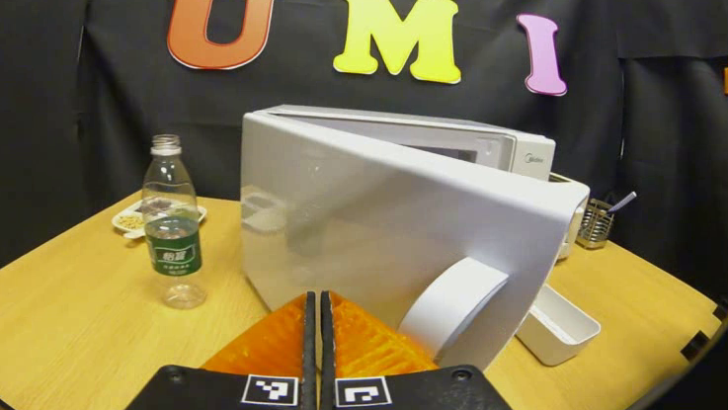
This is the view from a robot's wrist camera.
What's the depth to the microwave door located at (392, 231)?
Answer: The depth is 16.1 centimetres.
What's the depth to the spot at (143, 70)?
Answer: The depth is 55.0 centimetres.
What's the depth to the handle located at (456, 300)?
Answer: The depth is 11.6 centimetres.
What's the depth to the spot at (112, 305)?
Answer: The depth is 26.2 centimetres.
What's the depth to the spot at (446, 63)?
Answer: The depth is 74.6 centimetres.
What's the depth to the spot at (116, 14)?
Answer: The depth is 46.0 centimetres.
